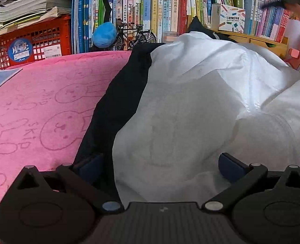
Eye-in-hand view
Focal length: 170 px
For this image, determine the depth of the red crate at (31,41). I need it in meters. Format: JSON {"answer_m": 0.394}
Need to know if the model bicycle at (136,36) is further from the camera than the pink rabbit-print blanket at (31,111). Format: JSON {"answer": true}
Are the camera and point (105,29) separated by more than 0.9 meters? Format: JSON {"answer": false}
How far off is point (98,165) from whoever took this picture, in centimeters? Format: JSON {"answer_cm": 12.0}
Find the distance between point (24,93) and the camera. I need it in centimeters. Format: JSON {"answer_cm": 27.7}
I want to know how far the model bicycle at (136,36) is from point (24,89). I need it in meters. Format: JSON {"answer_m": 0.364}
